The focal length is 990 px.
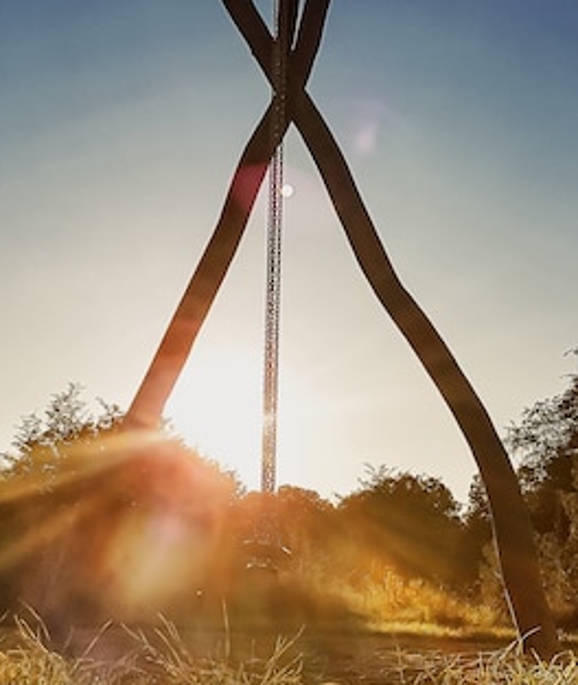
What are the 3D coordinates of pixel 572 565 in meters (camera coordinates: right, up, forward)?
(4.94, -3.84, 18.00)

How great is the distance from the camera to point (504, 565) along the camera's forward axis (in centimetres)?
585

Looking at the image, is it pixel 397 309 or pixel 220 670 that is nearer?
pixel 220 670

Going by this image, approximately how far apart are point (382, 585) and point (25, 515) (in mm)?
6013

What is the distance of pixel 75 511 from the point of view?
611 cm

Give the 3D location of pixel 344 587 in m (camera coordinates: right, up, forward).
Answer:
(0.85, -3.72, 15.79)

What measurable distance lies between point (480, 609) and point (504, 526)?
10.8m

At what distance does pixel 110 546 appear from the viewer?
620 centimetres

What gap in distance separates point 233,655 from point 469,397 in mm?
2716

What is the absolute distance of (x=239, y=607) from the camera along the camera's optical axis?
1339 cm

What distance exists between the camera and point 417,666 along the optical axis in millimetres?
7630

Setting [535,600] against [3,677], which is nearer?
[3,677]

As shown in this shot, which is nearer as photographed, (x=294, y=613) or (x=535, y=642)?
(x=535, y=642)

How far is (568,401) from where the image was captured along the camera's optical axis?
36.8 m

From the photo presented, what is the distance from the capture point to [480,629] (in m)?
13.3

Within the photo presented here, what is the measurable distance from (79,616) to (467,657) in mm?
3626

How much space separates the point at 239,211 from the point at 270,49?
3.32 ft

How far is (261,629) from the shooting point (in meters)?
11.0

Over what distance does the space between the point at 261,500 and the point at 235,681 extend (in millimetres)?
888

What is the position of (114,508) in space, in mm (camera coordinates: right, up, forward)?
(-1045, -979, 6045)

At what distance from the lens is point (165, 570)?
7.83 metres

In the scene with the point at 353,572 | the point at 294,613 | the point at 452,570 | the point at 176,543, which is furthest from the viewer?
the point at 452,570

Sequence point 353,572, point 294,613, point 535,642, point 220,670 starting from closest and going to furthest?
point 220,670
point 535,642
point 294,613
point 353,572
